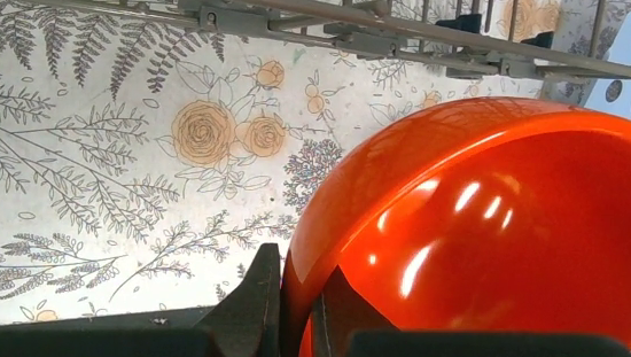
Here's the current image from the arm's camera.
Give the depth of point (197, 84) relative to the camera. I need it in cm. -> approx. 29.3 cm
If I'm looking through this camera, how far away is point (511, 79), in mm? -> approx. 430 mm
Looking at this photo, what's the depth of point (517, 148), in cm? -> approx. 14.5 cm
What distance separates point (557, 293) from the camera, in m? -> approx. 0.159 m
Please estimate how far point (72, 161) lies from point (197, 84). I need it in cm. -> approx. 8.2 cm
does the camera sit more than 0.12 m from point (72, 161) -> yes
